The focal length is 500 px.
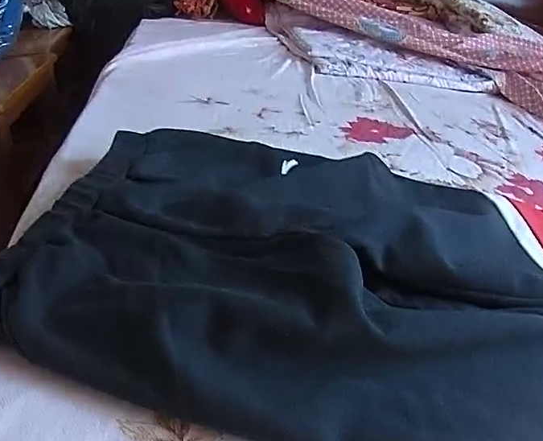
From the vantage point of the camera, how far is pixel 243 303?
0.29m

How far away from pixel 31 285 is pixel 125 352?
0.09 m

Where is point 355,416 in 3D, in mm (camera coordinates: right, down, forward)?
(49, 108, 258)

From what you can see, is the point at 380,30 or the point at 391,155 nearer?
the point at 391,155

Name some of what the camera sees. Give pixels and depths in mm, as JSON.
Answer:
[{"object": "pants", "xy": [314, 326], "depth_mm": 281}]

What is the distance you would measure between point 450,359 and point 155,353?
0.607 ft

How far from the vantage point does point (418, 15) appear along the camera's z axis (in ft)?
4.56

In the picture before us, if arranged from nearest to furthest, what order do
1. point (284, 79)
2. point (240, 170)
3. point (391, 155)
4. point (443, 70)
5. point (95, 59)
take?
1. point (240, 170)
2. point (391, 155)
3. point (284, 79)
4. point (443, 70)
5. point (95, 59)

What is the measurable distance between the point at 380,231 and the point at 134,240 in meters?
0.18

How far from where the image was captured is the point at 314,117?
0.69 m

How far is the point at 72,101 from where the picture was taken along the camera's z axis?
1.30 meters

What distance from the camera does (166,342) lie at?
0.27 meters

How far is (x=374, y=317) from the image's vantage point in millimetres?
292

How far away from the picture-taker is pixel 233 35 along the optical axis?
1108mm

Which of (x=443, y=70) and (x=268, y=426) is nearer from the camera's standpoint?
(x=268, y=426)

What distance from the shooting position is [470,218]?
1.450 feet

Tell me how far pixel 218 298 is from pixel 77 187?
0.18 meters

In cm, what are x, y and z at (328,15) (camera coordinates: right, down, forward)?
(15.3, -53.8, 120.7)
